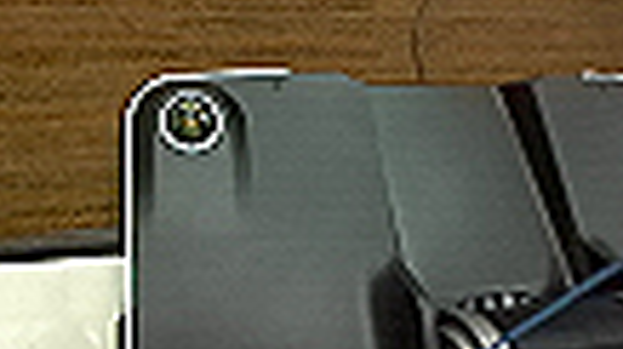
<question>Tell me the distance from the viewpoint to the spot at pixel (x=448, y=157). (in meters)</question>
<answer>approx. 0.539 m</answer>
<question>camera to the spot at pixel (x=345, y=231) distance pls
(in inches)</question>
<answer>approx. 17.7 in</answer>
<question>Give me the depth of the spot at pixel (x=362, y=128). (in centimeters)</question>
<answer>approx. 48.9 cm</answer>
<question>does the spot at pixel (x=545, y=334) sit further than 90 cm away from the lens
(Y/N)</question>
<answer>N</answer>
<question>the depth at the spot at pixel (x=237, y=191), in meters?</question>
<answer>approx. 0.447 m</answer>
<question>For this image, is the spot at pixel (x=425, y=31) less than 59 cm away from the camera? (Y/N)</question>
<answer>N</answer>
